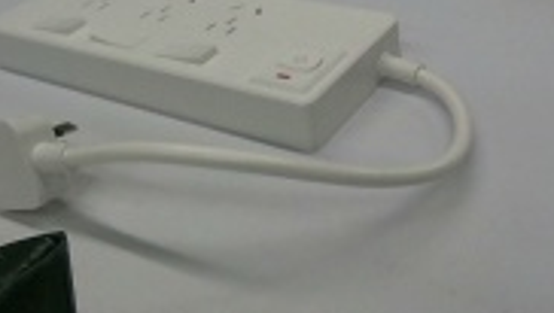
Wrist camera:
1. How far off is the white plug at (13, 159) from whoever took this picture? A rough figure will do.
Around 26 cm
2. What's the distance to the white power strip at (190, 56) from the camera position? A rough figure will do.
Around 31 cm
3. From this vantage point, how far off is the spot at (178, 296)? A rough figure will do.
Around 23 cm
4. Compute the depth of the spot at (105, 305) in camera coordinates. A rough figure will do.
Around 23 cm
5. Tell me how far into the scene the spot at (448, 256) sits, measured from the camera. A rough figure will do.
Around 22 cm
6. For the spot at (92, 98) and the spot at (226, 186), whose distance to the camera is larger?
The spot at (92, 98)
7. For this image, determine the depth of the spot at (360, 104). A rough figure will do.
Around 31 cm
